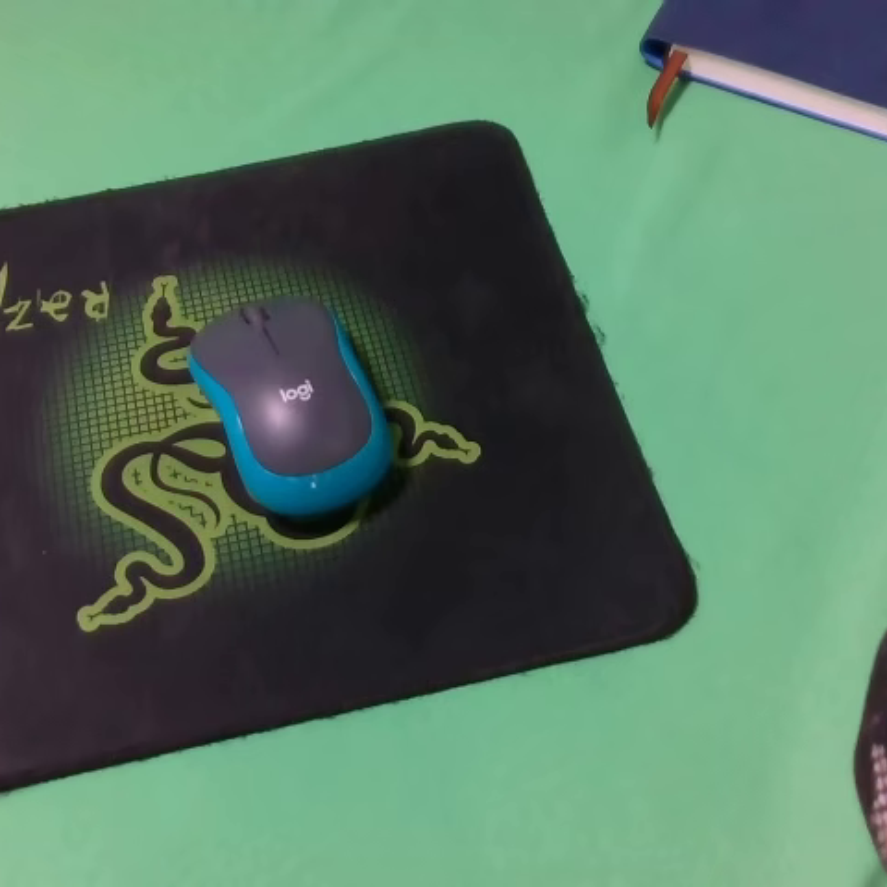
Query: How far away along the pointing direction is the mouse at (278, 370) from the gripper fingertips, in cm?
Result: Close to 24.9 centimeters.
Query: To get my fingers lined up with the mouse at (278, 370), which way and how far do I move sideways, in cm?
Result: Roughly 2.5 centimeters to the left for the mouse at (278, 370).
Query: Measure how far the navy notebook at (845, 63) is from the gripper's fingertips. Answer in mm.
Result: Around 428 millimeters, I'd say.
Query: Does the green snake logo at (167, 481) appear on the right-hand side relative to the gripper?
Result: no
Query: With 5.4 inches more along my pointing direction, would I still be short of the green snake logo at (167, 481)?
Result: yes
